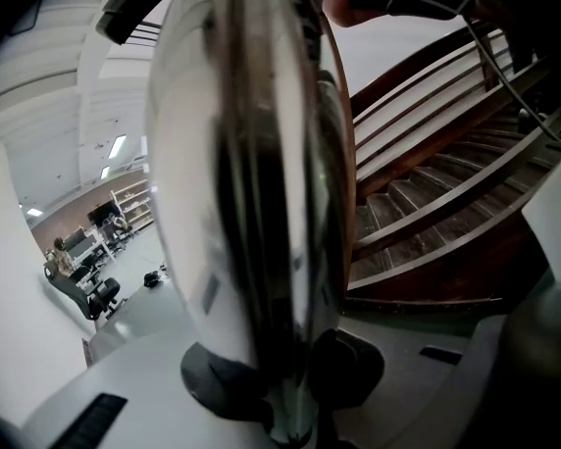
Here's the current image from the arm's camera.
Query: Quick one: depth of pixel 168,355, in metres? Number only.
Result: 0.577
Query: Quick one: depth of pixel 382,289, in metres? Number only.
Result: 0.611
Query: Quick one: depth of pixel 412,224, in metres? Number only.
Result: 0.362
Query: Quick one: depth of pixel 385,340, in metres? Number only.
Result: 0.524
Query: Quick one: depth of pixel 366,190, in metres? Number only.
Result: 0.374
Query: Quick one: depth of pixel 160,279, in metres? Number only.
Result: 1.270
